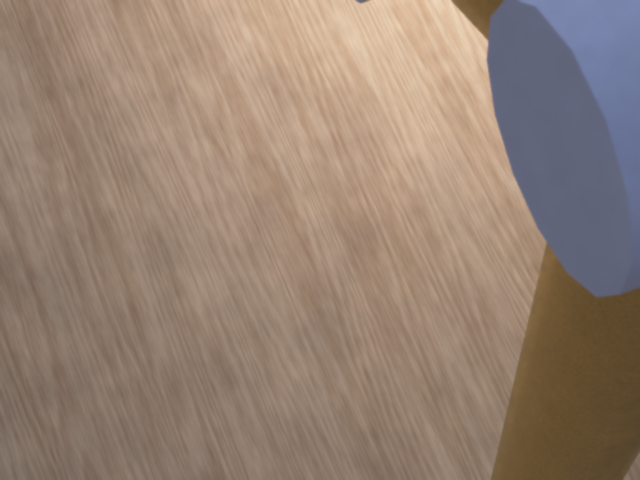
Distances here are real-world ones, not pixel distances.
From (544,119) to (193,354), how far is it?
0.71 metres

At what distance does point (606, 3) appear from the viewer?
10.25 inches

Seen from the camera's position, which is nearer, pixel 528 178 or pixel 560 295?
pixel 528 178

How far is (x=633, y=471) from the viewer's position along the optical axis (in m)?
0.93

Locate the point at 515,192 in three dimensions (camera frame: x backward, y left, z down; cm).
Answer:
(-100.8, -17.5, -4.2)

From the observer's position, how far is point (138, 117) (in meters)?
1.03

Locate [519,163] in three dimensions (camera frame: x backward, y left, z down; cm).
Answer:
(-31.7, -5.6, -2.1)

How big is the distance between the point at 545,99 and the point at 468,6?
76mm

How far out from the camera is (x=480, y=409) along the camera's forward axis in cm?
94.9

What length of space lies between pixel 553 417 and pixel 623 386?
0.06 meters

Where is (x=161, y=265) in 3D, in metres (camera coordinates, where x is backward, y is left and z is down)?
(-0.987, 0.139, 0.022)

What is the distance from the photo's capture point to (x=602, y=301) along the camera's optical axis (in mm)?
345

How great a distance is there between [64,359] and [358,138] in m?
0.33

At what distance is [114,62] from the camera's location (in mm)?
1047

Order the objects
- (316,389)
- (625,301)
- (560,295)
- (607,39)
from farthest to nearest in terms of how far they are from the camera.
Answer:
(316,389), (560,295), (625,301), (607,39)

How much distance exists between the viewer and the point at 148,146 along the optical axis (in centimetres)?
102.1

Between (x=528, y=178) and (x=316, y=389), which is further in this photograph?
(x=316, y=389)

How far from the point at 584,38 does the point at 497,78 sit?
0.187 feet

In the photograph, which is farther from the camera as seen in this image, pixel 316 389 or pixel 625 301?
pixel 316 389

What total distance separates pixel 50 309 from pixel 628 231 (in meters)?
0.78

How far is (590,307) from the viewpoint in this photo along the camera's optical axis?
35.3cm

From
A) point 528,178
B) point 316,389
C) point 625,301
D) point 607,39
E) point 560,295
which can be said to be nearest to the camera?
point 607,39

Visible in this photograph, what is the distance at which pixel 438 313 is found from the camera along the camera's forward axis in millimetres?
974
